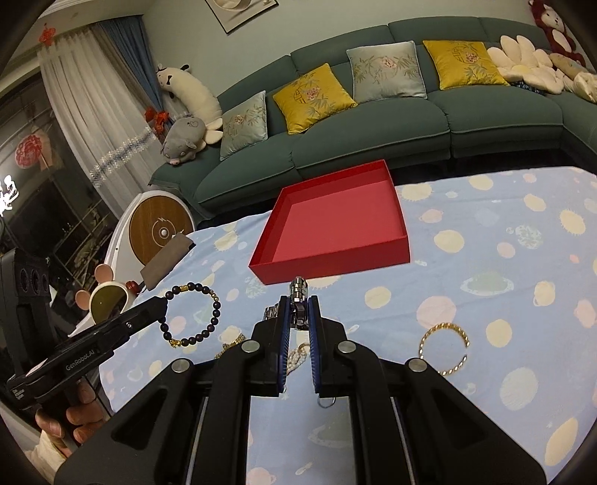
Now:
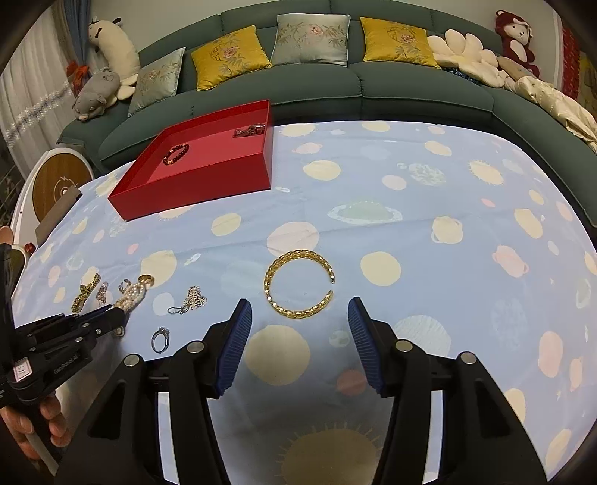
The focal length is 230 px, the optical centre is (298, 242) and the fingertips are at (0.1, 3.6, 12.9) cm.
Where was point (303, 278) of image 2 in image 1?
[446, 345]
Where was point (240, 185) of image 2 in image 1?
[384, 260]
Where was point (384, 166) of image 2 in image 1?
[496, 232]
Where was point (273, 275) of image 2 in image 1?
[424, 343]
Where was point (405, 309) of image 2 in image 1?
[514, 364]
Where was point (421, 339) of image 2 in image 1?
[520, 385]
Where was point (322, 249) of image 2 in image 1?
[459, 320]
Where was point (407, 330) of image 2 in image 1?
[512, 379]
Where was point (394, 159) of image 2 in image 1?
[503, 223]
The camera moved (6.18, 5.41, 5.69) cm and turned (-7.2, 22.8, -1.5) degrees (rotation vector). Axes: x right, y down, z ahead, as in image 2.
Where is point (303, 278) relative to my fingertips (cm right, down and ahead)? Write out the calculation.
Match in image 1: (446, 345)
Lens distortion: too large to triangulate
Estimated depth ≈ 18.6 cm
Right of the camera = (x - centre x) · depth / focal length = (303 - 298) · 18.6 / 230 = 0.4 cm
Down from the camera = (y - centre y) · depth / focal length = (278 - 242) · 18.6 / 230 = 2.9 cm
Offset = (right, down, depth) - fingertips = (0.4, 2.9, 18.6) - (0.1, 3.6, 12.9) = (0.3, -0.7, 5.7) cm
If I closed now, would that point be between the fingertips? no
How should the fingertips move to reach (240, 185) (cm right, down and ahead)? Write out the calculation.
Match in image 1: (384, 260)
Lens distortion: too large to triangulate
Estimated depth ≈ 25.8 cm
Right of the camera ≈ -6.9 cm
Down from the camera ≈ -6.6 cm
Offset = (right, down, depth) - fingertips = (-6.9, -6.6, 25.8) - (0.1, 3.6, 12.9) = (-7.0, -10.2, 12.9) cm
If I closed now, would that point be between the fingertips? no
